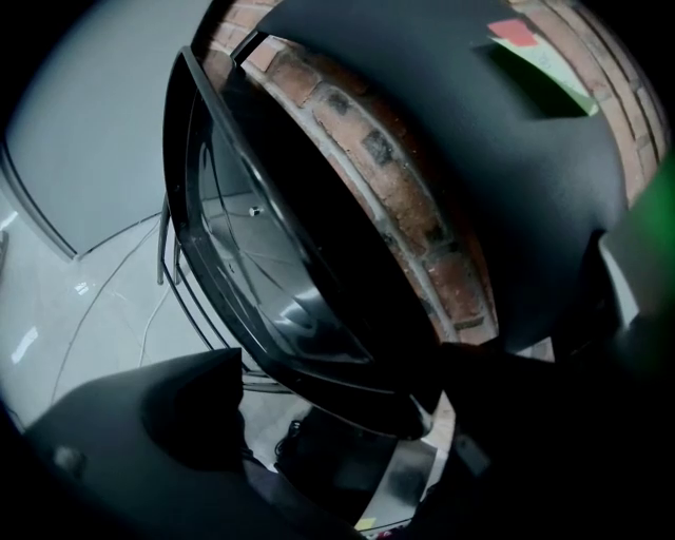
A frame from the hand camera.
[INFO] point x=482, y=327 depth value: 17 cm.
[INFO] point x=449, y=307 z-depth: 19 cm.
[INFO] depth at point x=468, y=316: 18 cm.
[INFO] nearer of point x=386, y=162 and point x=389, y=236: Point x=386, y=162.
[INFO] true distance point x=468, y=240 to point x=359, y=180: 14 cm.
[INFO] straight-line distance point x=386, y=162 to point x=468, y=316: 22 cm.
